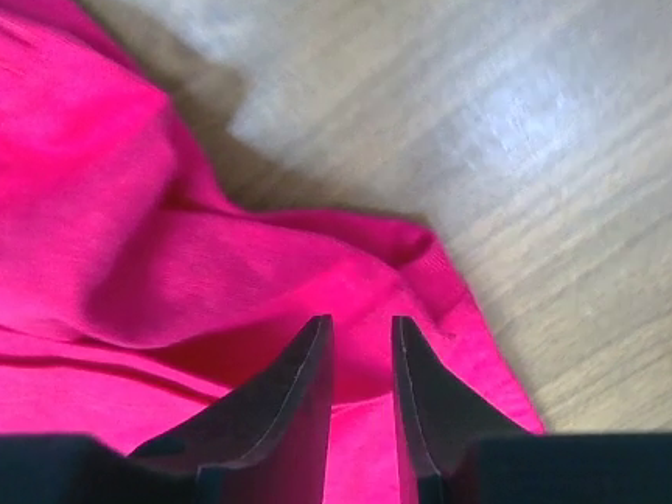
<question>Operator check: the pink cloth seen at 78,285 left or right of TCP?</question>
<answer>Left</answer>
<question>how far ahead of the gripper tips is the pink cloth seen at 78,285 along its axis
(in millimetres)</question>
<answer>Approximately 5 mm</answer>
